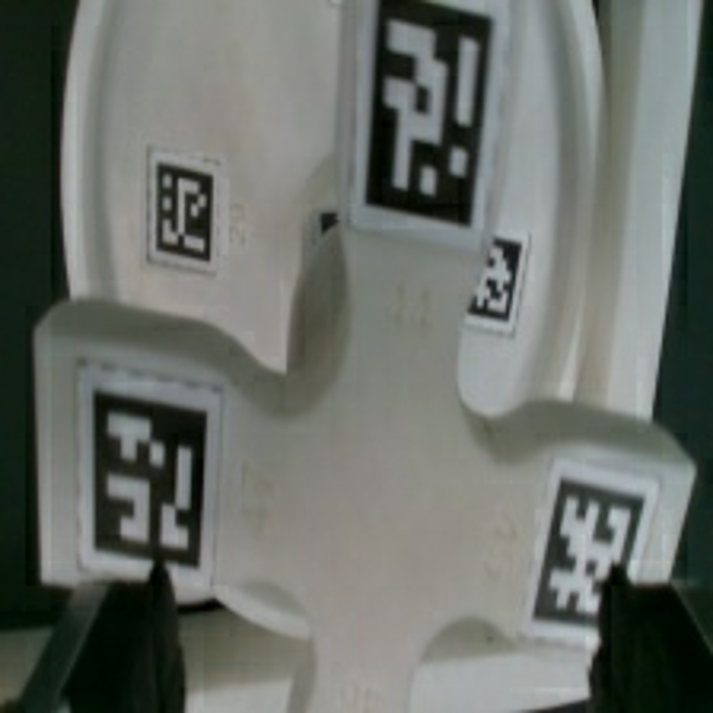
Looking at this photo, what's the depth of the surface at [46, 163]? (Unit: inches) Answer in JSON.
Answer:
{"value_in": 7.5}
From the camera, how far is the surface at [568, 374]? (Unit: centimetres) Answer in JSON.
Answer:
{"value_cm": 20.9}
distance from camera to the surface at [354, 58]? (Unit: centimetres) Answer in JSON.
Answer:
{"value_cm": 8.4}
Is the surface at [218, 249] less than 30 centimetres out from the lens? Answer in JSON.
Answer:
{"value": true}
